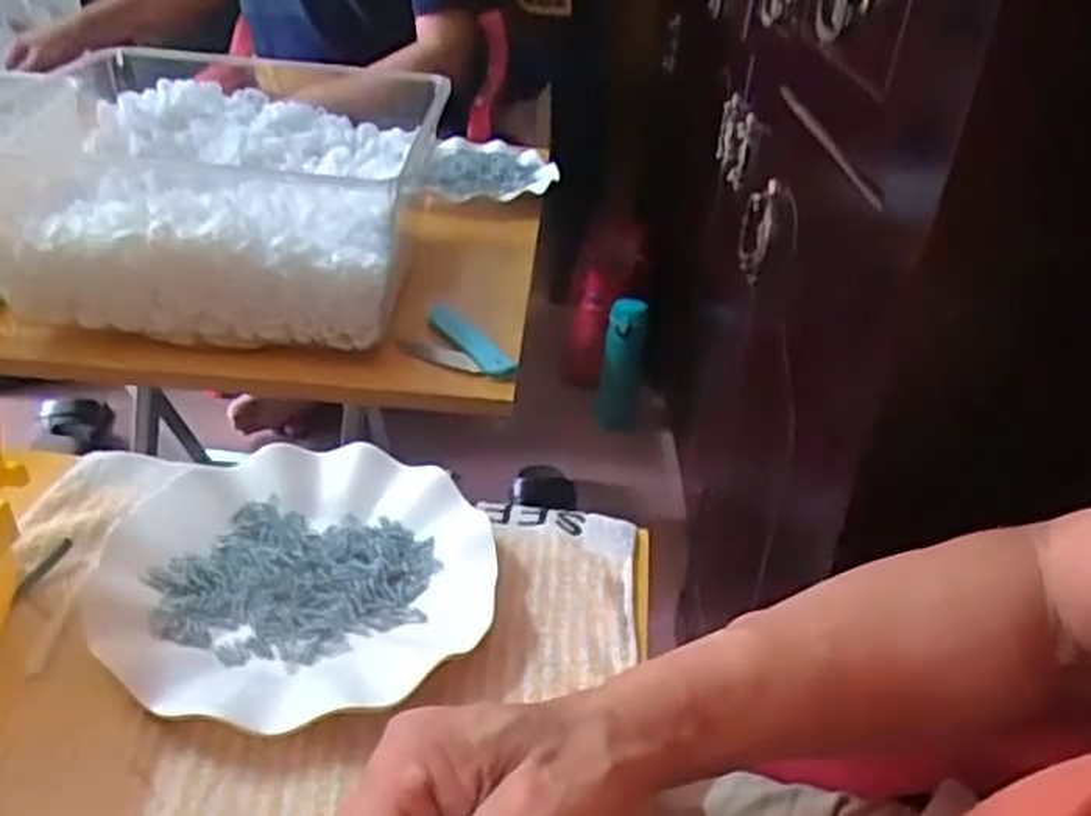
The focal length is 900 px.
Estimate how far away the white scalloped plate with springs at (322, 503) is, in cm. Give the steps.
Edge pixels: (81, 589), (496, 587)
Physical size across the line of sight: about 20.4 cm
Apparent size = sqrt((496 - 81)^2 + (589 - 587)^2) = 415 px
Distance = focal length * physical size / apparent size = 900 * 20.4 / 415 = 44.2 cm
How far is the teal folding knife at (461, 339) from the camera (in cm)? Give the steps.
Edge pixels: (427, 317), (514, 375)
Physical size across the line of sight: about 7.9 cm
Apparent size = sqrt((514 - 427)^2 + (375 - 317)^2) = 105 px
Distance = focal length * physical size / apparent size = 900 * 7.9 / 105 = 67.7 cm
